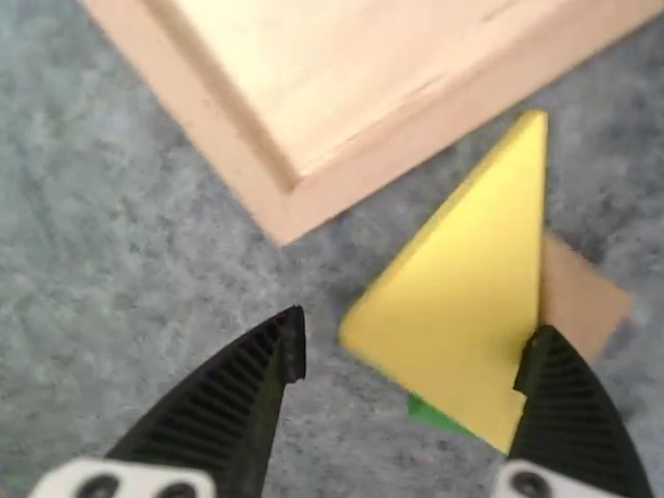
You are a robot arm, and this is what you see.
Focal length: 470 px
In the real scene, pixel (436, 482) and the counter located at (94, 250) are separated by 0.131 meters, point to point.
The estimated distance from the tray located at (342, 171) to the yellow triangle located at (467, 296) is 0.041 meters.
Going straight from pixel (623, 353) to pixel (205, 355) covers 0.122 meters.
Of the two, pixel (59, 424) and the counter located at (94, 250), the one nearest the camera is the counter located at (94, 250).
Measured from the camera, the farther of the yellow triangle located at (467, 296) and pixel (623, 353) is pixel (623, 353).
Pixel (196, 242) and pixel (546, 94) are 0.094 meters apart.
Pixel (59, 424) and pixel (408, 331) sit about 0.121 meters from each other.
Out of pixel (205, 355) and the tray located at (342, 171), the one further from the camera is pixel (205, 355).
